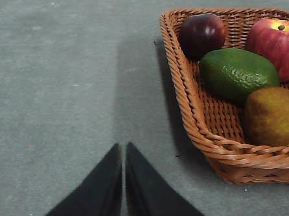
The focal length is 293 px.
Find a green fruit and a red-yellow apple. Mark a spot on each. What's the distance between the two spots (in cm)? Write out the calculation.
Green fruit: pixel (238, 74), depth ≈ 30.0 cm
Red-yellow apple: pixel (278, 45), depth ≈ 32.5 cm
Gap in the image plane ≈ 6.3 cm
Depth gap = 32.5 - 30.0 = 2.5 cm
Total distance = sqrt(gap in the image plane^2 + depth gap^2) = sqrt(6.3^2 + 2.5^2) = 6.8 cm
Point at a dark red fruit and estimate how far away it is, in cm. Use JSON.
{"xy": [202, 34], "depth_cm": 37.4}
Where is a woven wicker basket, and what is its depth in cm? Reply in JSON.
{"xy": [197, 113], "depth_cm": 22.9}
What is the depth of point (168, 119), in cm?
31.9
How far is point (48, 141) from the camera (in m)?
0.290
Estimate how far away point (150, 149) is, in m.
0.282
